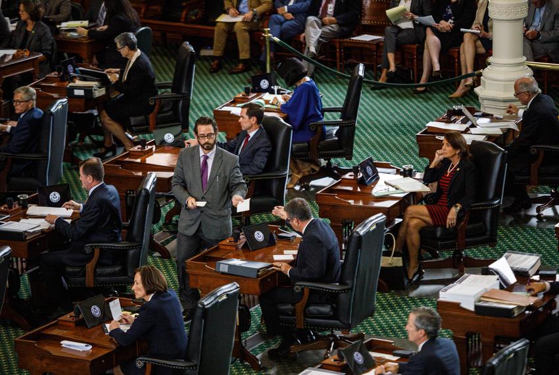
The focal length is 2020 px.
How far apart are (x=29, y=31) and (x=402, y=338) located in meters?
10.8

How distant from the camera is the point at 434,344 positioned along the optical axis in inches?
408

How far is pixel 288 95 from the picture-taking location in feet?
64.8

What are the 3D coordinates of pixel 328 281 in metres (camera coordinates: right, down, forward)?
(0.31, 0.59, 12.57)

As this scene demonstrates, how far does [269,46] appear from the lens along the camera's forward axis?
23781mm

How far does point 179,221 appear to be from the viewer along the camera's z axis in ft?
47.5

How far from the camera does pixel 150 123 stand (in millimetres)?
20359

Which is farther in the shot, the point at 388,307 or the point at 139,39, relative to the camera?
the point at 139,39

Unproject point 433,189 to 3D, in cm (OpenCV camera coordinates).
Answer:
(122, 1, 1591)

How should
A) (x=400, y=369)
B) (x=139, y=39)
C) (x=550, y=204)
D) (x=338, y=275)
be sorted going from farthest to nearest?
(x=139, y=39)
(x=550, y=204)
(x=338, y=275)
(x=400, y=369)

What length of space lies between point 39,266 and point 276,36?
38.9 feet

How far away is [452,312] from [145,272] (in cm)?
187

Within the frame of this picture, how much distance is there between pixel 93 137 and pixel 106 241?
841cm

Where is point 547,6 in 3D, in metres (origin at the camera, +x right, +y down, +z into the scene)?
(3.01, -2.03, 22.62)

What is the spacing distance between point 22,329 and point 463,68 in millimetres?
10754

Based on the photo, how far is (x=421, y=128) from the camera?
22.0 m

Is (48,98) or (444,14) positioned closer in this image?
(48,98)

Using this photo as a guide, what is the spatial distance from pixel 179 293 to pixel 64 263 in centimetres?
93

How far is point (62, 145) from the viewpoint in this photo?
59.0 feet

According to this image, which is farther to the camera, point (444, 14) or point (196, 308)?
point (444, 14)

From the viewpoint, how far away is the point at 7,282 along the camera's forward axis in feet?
47.4

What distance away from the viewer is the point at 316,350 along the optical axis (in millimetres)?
13383

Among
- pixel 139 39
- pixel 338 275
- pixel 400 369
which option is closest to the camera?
pixel 400 369
